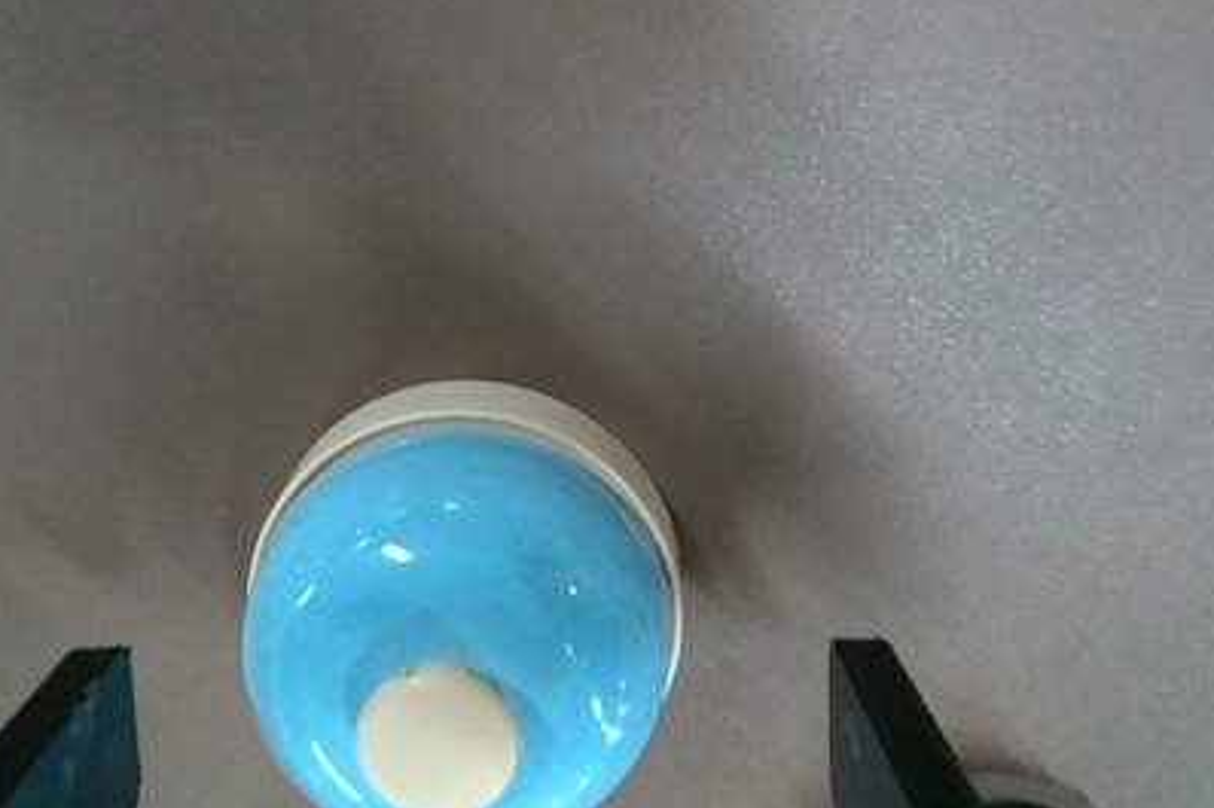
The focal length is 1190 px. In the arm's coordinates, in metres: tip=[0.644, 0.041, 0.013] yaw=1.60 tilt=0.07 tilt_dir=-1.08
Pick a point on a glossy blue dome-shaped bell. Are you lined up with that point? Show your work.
Glossy blue dome-shaped bell: pixel (465, 641)
Where the gripper would land: (481, 662)
Error right in the picture: about 0.001 m
Error up in the picture: about 0.013 m
Picture right, in the arm's axes = (cos(yaw), sin(yaw)) = (cos(1.60), sin(1.60)) = (-0.029, 1.000)
Picture up, in the arm's axes = (-sin(yaw), cos(yaw)) = (-1.000, -0.029)
Move = error right * picture right + error up * picture up = 0.001 * (-0.029, 1.000) + 0.013 * (-1.000, -0.029) = (-0.013, 0.001) m
Goal = tip + move = (0.644, 0.041) + (-0.013, 0.001) = (0.631, 0.042) m
Distance to move = sqrt((-0.013)^2 + 0.001^2) = 0.013 m
Lined up (within 0.02 m)? 0.013 < 0.02, so yes
